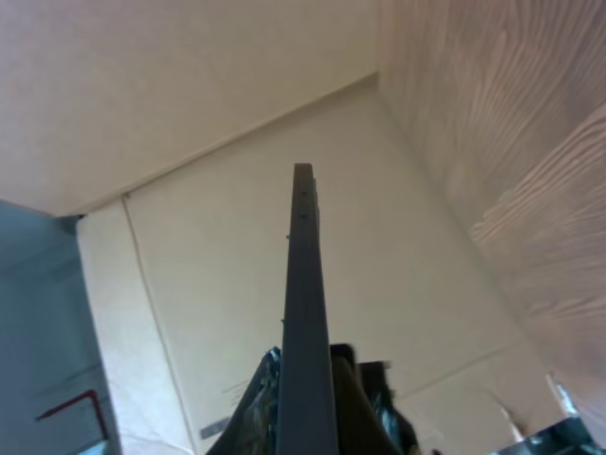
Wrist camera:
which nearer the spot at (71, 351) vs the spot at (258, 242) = spot at (258, 242)
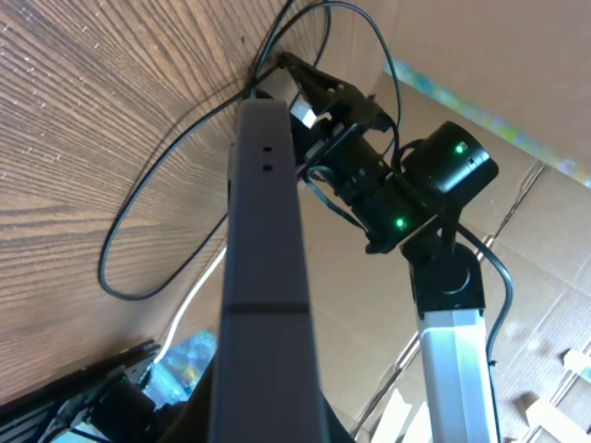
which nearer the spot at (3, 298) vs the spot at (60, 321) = spot at (3, 298)
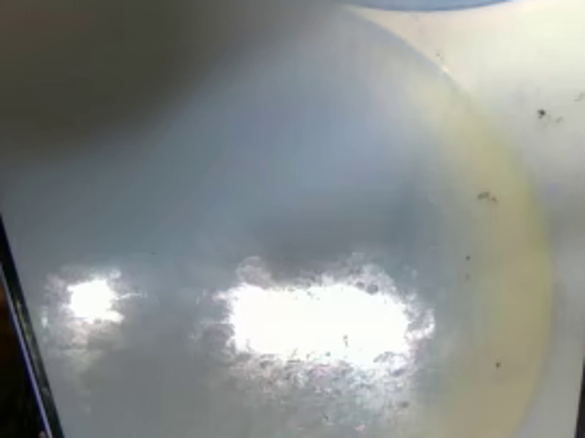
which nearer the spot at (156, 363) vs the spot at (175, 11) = spot at (175, 11)
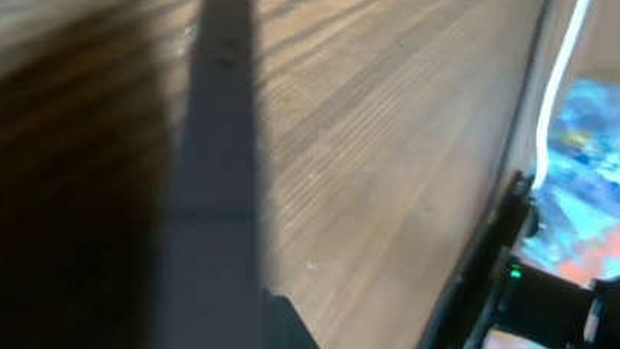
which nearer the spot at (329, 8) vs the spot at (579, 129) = spot at (329, 8)
